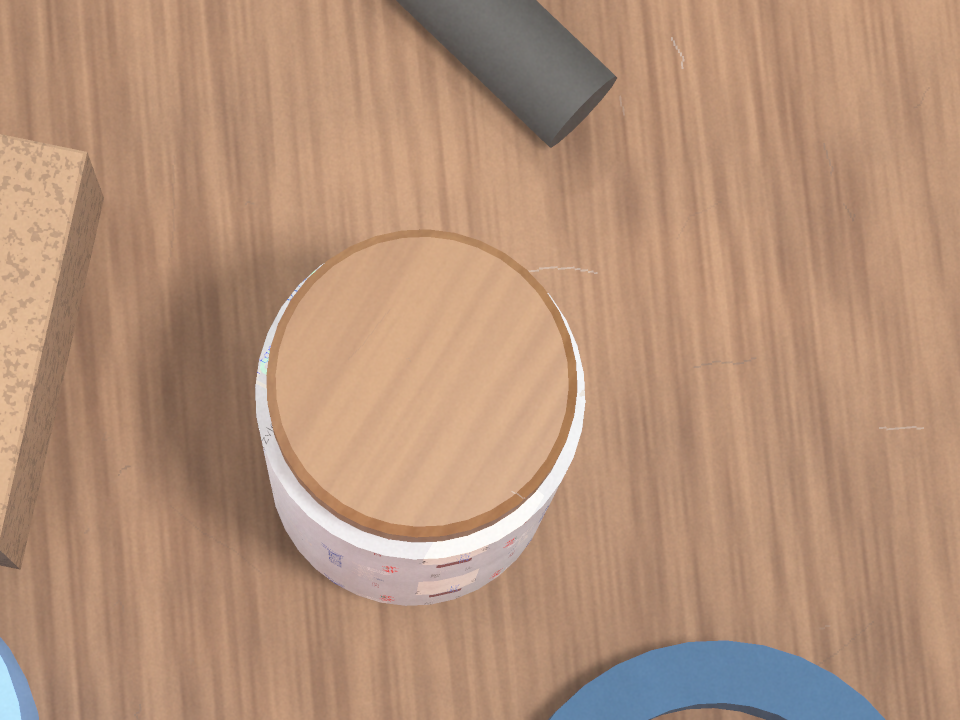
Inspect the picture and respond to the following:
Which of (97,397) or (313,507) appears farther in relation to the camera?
(97,397)

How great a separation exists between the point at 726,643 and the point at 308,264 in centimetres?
14.3

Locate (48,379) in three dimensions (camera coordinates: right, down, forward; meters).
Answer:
(-0.104, 0.005, 0.802)

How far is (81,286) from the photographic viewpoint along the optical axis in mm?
831

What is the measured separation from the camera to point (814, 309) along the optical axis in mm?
843

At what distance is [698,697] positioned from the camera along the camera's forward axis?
0.803m

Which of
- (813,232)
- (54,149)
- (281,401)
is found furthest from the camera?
(813,232)

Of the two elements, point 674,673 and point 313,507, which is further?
point 674,673

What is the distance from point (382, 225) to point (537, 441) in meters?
0.165

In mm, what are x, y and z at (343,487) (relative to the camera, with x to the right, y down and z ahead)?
(-28, 26, 687)

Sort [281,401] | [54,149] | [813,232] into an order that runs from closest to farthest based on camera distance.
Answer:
[281,401]
[54,149]
[813,232]

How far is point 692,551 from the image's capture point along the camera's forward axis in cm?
83.3

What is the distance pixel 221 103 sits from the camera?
2.776 feet

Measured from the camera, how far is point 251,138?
2.772ft

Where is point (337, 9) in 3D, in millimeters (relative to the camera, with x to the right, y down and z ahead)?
(-37, -90, 851)

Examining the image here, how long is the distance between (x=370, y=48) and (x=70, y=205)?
0.104 metres

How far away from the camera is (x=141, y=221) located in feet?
2.758

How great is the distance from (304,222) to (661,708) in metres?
0.154

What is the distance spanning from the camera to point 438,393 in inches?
27.19

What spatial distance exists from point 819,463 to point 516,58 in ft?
0.418

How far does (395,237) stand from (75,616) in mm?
177

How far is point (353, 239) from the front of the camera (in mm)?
842

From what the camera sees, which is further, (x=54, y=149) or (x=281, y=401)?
(x=54, y=149)
